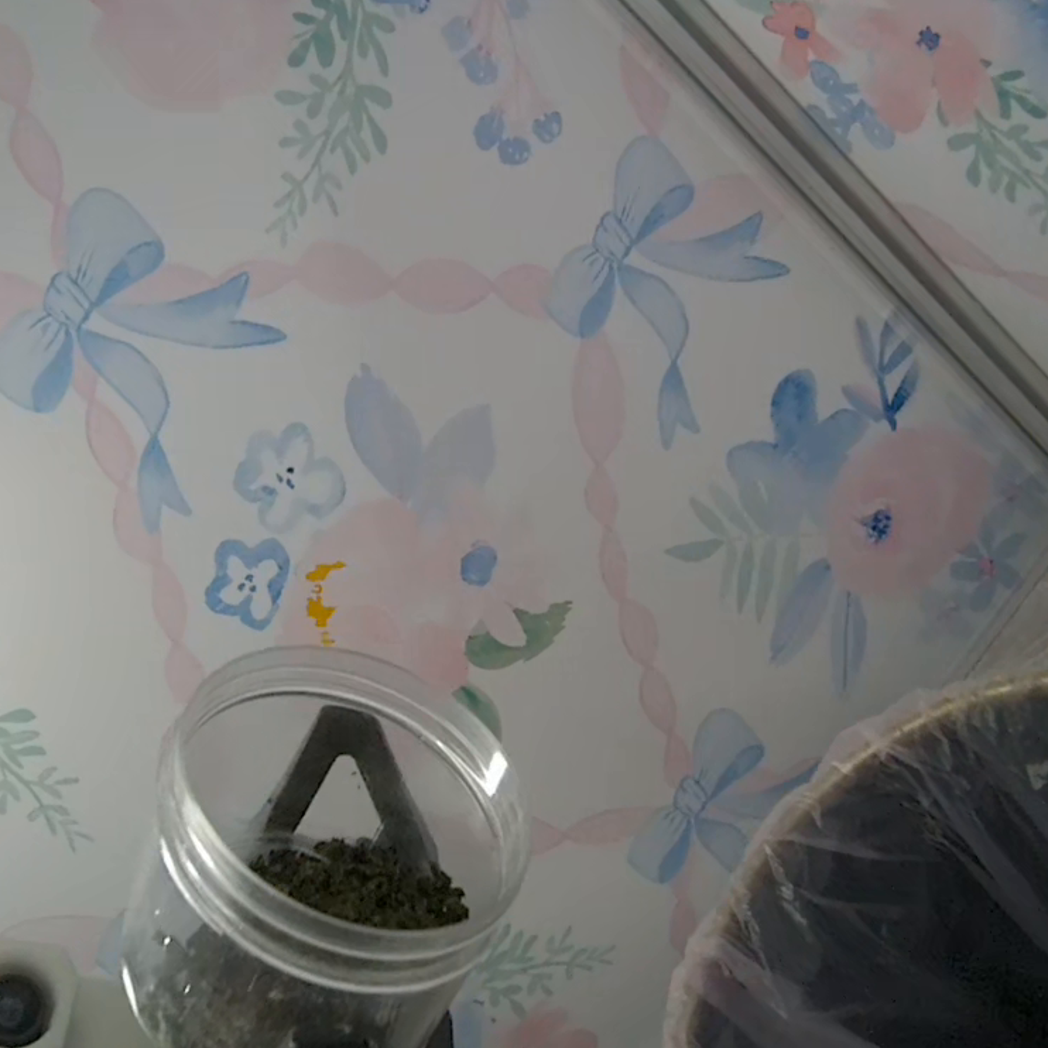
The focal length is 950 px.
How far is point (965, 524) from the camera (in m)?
0.767
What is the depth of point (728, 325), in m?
0.715
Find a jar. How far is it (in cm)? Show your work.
Location: (250, 971)
Opposite edges: (156, 784), (465, 983)
Size in pixels = √((465 − 156)² + (983 − 784)²) = 368 px
Physical size ≈ 7.5 cm
Distance from the camera = focal length × physical size / size in pixels = 950 × 7.5 / 368 = 19.4 cm
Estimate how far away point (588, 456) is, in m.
0.707
